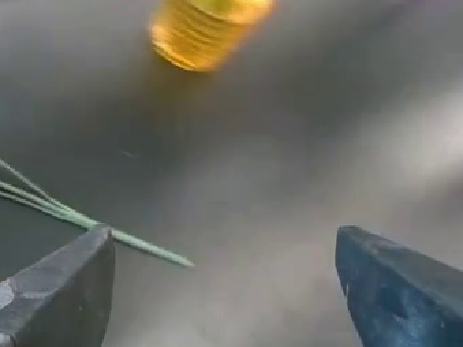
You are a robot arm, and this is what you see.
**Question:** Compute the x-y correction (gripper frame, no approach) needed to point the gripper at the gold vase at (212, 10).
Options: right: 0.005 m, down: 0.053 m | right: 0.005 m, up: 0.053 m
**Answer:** right: 0.005 m, up: 0.053 m

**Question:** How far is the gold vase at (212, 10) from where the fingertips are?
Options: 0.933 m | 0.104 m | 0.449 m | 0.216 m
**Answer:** 0.216 m

